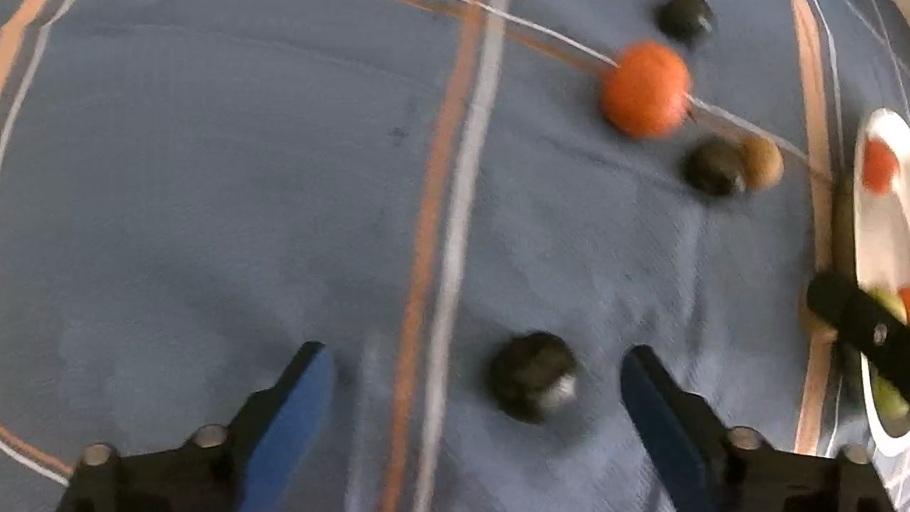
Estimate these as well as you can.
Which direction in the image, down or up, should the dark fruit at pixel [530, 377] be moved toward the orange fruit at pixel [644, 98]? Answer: up
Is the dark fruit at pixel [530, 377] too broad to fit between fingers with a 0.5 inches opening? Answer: yes
